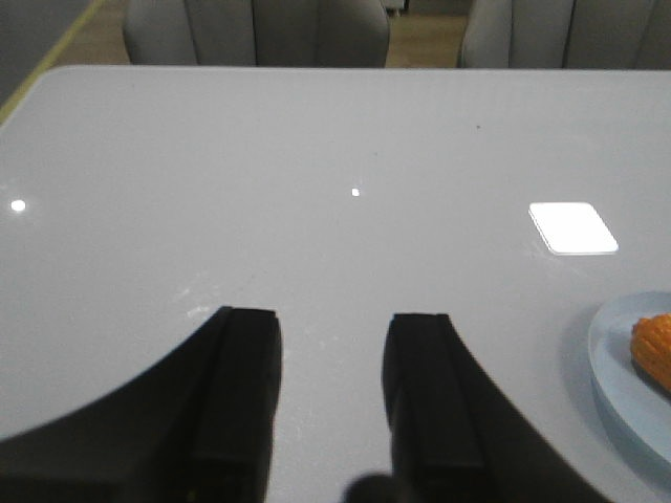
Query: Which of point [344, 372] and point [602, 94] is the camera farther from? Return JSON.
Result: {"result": "point [602, 94]"}
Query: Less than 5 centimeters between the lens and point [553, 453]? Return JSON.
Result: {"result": false}
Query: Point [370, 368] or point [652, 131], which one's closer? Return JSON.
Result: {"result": "point [370, 368]"}
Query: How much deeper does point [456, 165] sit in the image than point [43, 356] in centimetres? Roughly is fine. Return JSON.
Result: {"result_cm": 24}
